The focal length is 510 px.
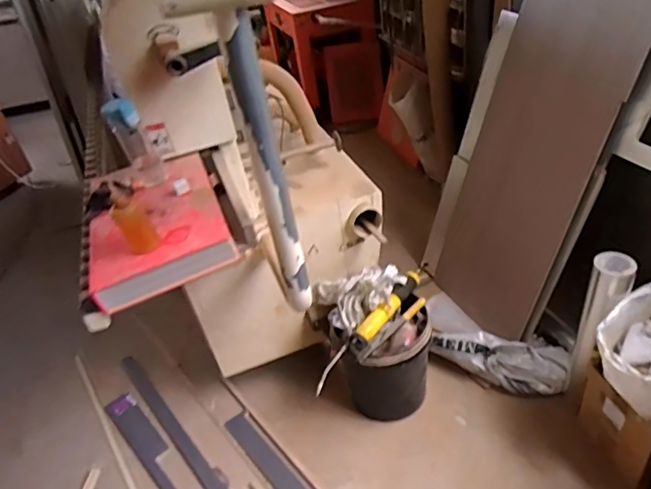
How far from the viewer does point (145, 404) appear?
188.5 cm

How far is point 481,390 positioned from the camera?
166.4cm

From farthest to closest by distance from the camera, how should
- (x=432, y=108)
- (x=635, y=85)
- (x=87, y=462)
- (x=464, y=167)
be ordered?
(x=432, y=108)
(x=464, y=167)
(x=87, y=462)
(x=635, y=85)

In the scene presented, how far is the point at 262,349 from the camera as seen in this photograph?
176.0 cm

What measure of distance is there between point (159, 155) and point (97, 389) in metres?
1.177

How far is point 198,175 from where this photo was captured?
1.289 metres

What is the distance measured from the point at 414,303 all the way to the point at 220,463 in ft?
2.695

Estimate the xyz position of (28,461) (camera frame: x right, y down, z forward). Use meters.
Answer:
(-1.062, 0.786, 1.870)

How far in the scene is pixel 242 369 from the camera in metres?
1.758

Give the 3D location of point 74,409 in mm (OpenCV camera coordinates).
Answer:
(-974, 651, 2032)

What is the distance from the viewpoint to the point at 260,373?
178.6 centimetres

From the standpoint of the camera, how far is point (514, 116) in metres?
1.816

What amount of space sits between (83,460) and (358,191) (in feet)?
4.306

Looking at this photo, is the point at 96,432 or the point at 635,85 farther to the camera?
the point at 96,432

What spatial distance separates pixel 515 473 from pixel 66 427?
163.0 centimetres

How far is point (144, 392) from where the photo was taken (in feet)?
6.398

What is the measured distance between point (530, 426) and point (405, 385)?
0.431m

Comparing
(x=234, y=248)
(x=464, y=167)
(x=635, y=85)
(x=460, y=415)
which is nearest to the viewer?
(x=234, y=248)

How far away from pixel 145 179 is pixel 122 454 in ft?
3.329

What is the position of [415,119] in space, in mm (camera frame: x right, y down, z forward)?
(441, -601, 2505)

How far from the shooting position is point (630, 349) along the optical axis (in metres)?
1.334

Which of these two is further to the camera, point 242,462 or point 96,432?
point 96,432
